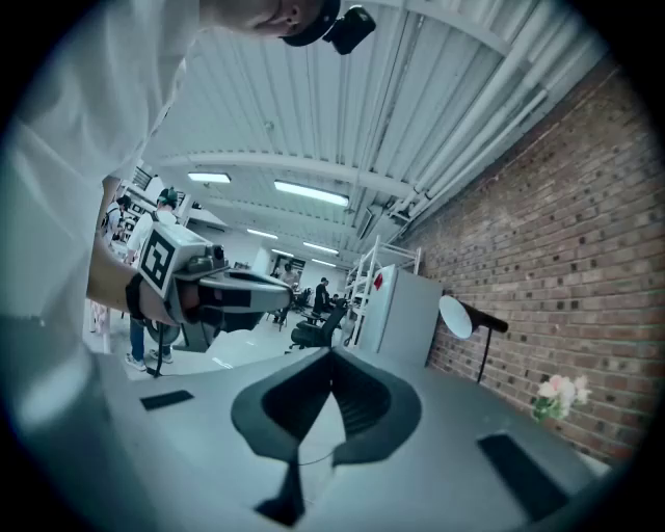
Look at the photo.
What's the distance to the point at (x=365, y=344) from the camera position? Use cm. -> Around 138.1 centimeters.
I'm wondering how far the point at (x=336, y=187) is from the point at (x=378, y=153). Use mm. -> Somewhere around 1008 millimeters.
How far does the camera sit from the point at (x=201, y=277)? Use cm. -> The camera is 14.7 centimeters from the point at (x=201, y=277).
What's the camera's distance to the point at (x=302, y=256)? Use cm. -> Looks like 447.5 centimeters.
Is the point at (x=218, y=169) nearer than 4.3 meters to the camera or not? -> Yes
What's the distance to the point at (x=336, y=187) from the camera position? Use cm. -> Its depth is about 253.4 centimeters.
